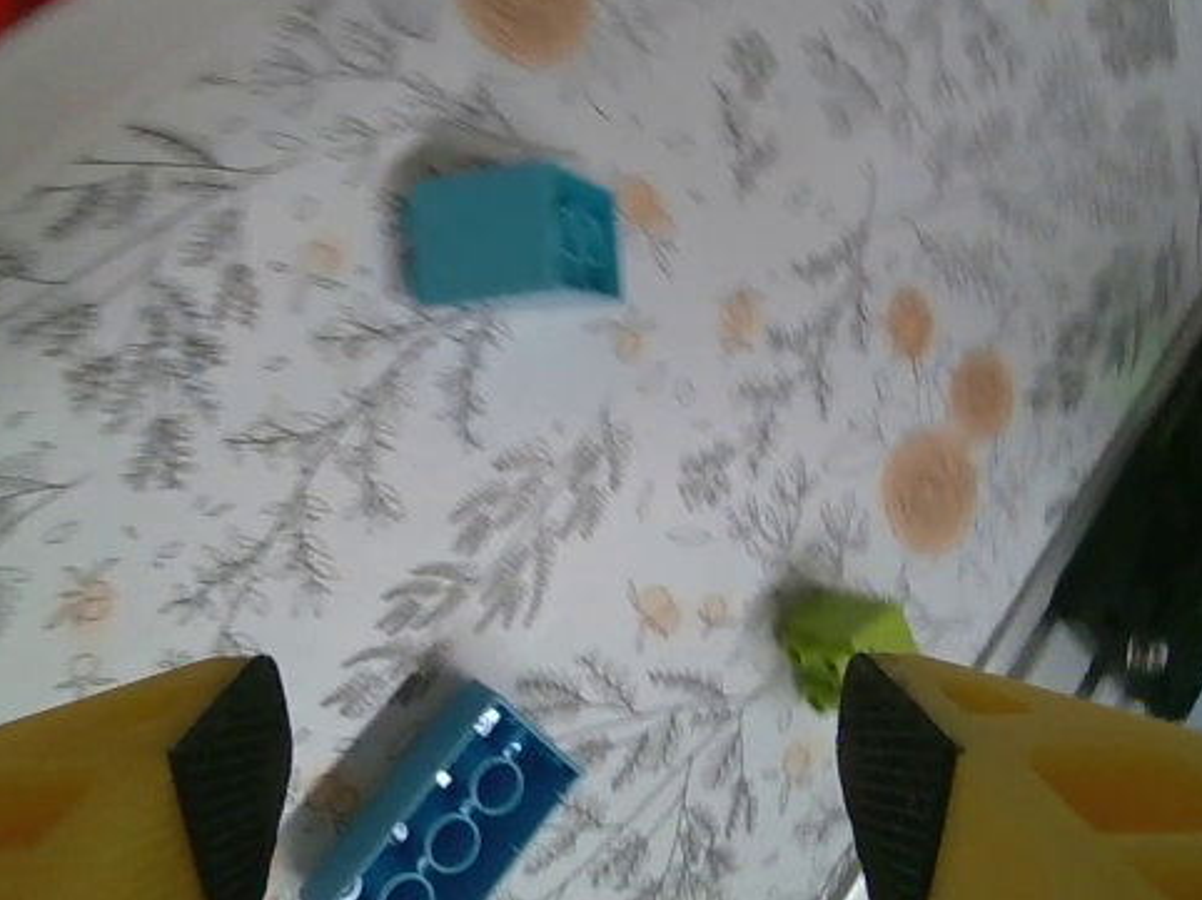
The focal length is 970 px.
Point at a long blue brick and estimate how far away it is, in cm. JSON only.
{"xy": [450, 856], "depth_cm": 22.6}
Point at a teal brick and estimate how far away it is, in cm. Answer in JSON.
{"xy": [512, 233], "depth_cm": 23.6}
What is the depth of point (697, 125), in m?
0.294
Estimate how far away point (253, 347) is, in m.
0.237
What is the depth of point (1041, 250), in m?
0.347
